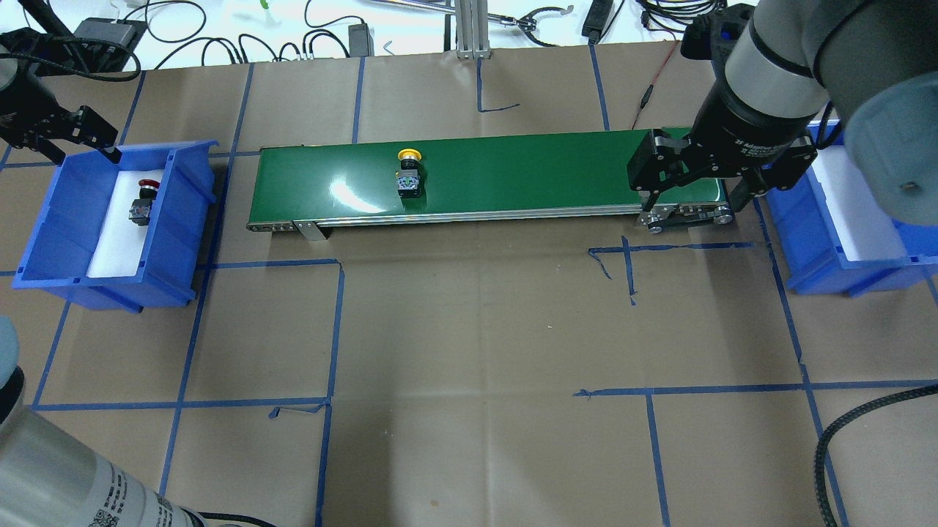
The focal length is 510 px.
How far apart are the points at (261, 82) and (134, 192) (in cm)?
33.9
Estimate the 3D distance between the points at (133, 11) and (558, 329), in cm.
134.0
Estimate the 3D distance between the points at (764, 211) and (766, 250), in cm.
7.4
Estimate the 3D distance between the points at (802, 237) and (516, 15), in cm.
79.8
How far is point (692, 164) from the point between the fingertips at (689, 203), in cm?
8.9
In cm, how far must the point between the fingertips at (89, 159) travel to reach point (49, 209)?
12.6
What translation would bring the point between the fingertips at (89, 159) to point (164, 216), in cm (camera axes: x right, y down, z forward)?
10.3, 8.6, 1.9
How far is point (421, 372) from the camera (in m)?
0.806
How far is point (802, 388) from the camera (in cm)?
76.8
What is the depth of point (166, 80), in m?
1.098
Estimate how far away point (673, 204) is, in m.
0.836
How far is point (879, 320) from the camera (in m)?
0.804
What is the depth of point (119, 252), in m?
0.895
